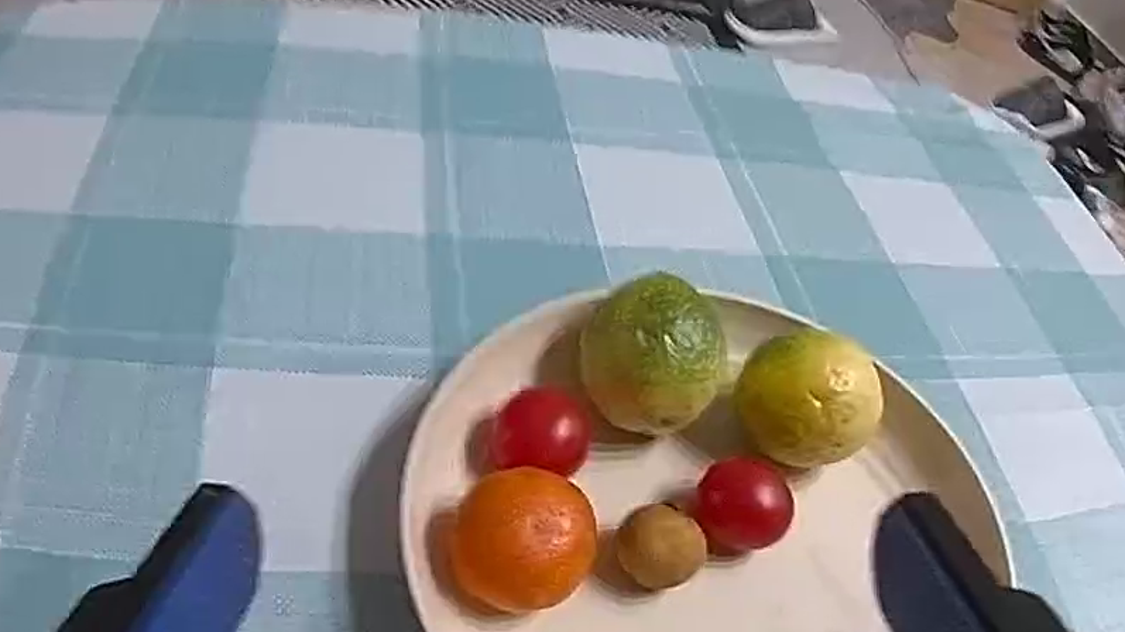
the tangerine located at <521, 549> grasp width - 39 mm
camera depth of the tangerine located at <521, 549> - 218 mm
